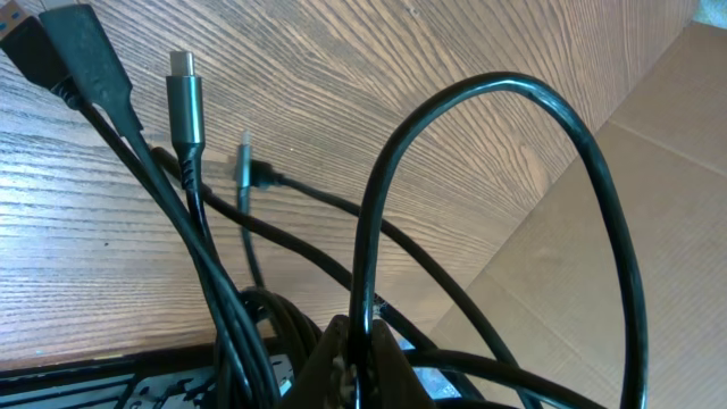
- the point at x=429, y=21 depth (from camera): 295 mm
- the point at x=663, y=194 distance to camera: 634 mm
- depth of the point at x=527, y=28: 379 mm
